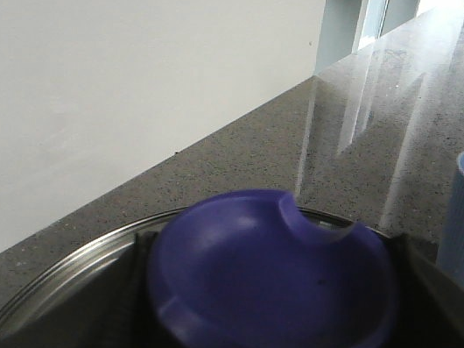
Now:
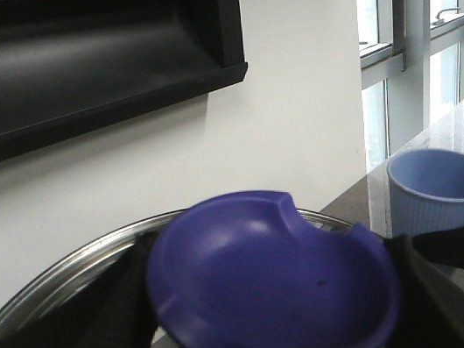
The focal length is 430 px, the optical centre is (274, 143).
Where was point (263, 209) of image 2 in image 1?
moved
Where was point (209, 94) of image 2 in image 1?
out of view
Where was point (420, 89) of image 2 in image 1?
[357, 8]
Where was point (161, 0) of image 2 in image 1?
out of view
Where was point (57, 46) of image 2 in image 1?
out of view
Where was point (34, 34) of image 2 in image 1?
out of view
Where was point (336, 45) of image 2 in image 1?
out of view
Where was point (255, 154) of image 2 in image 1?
[198, 0]
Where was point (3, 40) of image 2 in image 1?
out of view
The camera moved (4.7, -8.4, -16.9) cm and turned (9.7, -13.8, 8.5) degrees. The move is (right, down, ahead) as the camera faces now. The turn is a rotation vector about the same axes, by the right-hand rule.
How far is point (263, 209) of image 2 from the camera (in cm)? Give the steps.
In image 1: it moved, so can't triangulate
Depth ≈ 11.7 cm
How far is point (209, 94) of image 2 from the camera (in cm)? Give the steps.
In image 1: out of view, so can't triangulate
Depth ≈ 56.9 cm
